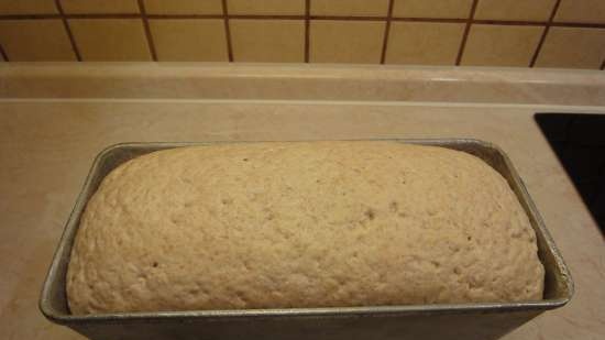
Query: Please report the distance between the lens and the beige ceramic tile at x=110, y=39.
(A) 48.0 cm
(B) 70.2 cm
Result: (B) 70.2 cm
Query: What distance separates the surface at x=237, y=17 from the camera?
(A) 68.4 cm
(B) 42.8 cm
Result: (A) 68.4 cm
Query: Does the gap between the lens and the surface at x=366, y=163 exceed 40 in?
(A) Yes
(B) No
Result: (B) No
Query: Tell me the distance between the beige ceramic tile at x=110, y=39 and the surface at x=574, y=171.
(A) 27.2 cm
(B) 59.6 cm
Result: (B) 59.6 cm
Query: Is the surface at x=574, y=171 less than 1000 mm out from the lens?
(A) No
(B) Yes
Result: (B) Yes
